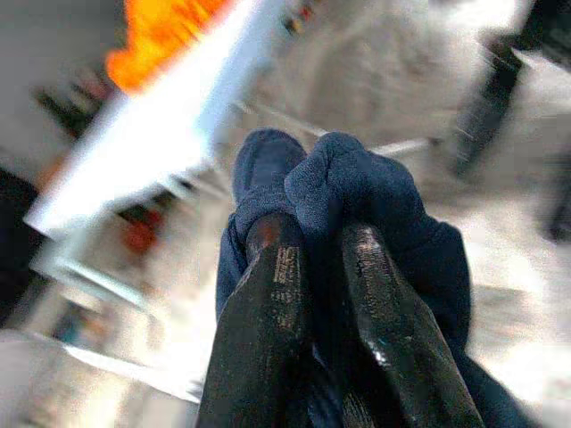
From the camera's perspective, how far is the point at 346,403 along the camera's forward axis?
2.67 inches

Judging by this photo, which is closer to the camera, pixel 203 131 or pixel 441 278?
pixel 441 278

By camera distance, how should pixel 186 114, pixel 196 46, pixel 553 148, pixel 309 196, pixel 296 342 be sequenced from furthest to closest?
pixel 553 148, pixel 196 46, pixel 186 114, pixel 309 196, pixel 296 342

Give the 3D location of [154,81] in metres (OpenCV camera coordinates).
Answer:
(-0.284, -0.282, 0.764)

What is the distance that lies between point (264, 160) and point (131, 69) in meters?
0.766

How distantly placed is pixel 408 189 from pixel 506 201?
948 mm

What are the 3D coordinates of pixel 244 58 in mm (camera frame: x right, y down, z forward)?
(-56, -197, 455)

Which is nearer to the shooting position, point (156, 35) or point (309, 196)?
point (309, 196)

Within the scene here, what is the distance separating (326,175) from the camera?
3.54 inches

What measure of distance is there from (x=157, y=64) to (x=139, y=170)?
0.348 meters

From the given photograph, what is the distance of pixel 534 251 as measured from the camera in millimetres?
812

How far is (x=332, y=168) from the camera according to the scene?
91 mm

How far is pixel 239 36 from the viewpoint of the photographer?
0.458 meters

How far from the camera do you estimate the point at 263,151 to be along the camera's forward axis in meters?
0.131

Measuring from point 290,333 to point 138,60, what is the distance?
0.809 metres

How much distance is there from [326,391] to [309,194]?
0.046 m

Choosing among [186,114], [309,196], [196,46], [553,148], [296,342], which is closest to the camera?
[296,342]

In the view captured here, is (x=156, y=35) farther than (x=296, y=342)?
Yes

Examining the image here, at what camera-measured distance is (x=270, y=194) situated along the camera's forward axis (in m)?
0.097

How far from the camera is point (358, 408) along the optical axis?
63 mm

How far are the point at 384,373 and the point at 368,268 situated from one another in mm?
18

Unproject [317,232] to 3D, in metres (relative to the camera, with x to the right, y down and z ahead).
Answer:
(0.007, 0.004, 0.085)

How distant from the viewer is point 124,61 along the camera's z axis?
2.452 ft
